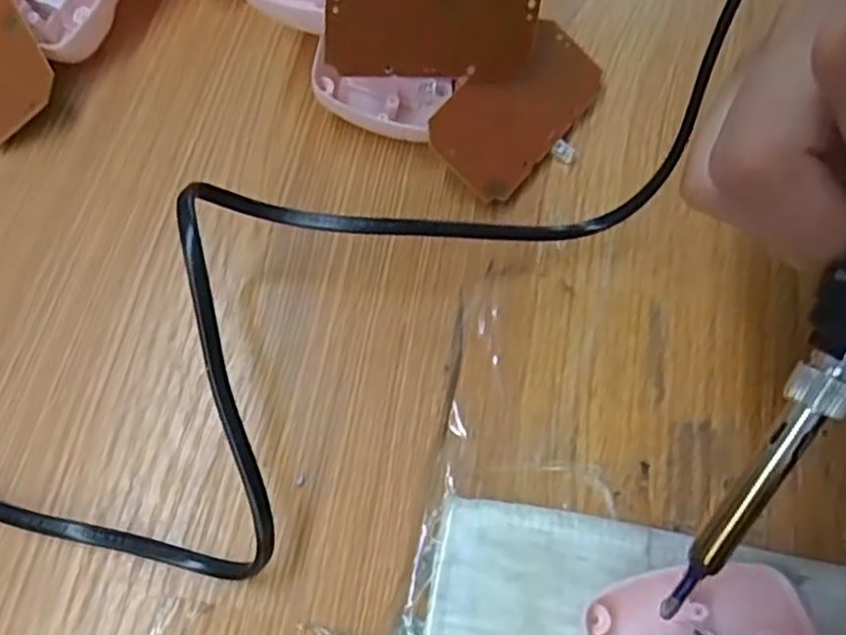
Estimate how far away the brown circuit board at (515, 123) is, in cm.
25.8
